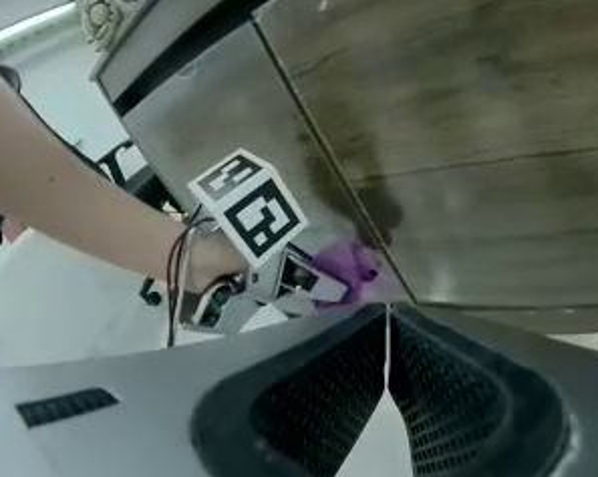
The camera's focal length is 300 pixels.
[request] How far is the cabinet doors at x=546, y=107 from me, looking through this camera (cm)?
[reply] About 16.2 centimeters from the camera.
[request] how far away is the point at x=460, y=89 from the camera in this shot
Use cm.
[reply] Approximately 19.1 centimeters.
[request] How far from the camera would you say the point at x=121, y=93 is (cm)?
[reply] It's 44.3 centimeters away.
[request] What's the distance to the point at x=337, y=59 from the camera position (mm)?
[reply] Estimated at 229 millimeters.
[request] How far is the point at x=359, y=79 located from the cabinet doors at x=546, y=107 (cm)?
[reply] Estimated: 15.8 centimeters.
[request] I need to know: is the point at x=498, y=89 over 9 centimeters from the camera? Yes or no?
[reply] Yes
